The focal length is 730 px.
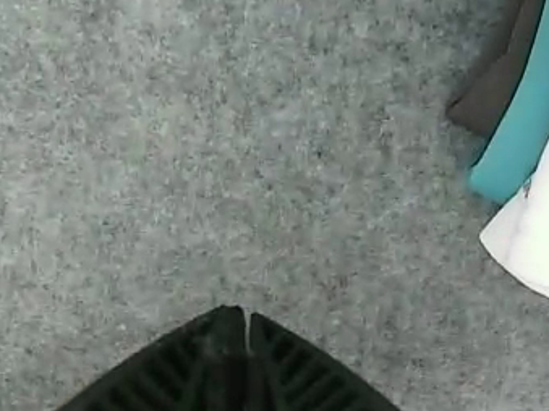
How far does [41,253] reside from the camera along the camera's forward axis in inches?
9.24

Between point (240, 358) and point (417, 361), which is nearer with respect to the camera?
point (240, 358)

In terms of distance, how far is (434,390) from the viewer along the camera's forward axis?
25.0 cm

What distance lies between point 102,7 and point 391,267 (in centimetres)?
11.8

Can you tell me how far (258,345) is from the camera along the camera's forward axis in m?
0.123

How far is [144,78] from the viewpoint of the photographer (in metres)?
0.216

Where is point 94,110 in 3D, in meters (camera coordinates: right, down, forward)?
(-0.053, -0.028, 0.219)

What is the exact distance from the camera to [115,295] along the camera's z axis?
0.239 meters

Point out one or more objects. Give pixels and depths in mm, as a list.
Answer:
- dark shirt (507,72): 202 mm

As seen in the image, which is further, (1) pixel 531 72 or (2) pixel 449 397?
(2) pixel 449 397

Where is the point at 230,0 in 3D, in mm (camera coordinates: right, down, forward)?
(-12, -58, 208)

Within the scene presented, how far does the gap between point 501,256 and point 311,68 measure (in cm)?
7.7

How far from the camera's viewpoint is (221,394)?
0.394ft

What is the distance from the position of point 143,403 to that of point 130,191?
0.424ft

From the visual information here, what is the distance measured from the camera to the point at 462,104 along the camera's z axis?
212 mm

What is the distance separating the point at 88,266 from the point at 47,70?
0.063 m

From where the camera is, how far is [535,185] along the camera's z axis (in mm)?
183

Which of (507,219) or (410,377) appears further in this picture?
(410,377)
